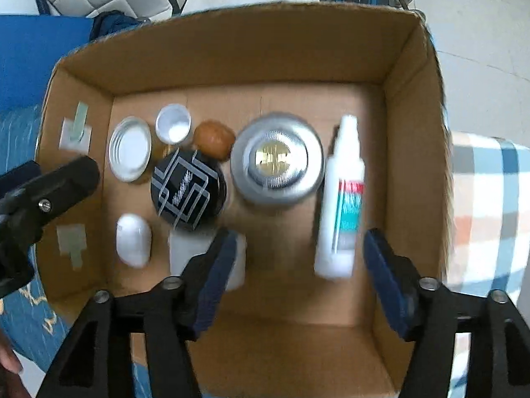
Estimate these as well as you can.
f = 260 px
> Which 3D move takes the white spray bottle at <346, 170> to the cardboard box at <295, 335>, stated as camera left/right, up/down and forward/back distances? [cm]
3.7 to the left, 14.2 down, 0.5 forward
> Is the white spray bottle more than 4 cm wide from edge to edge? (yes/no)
No
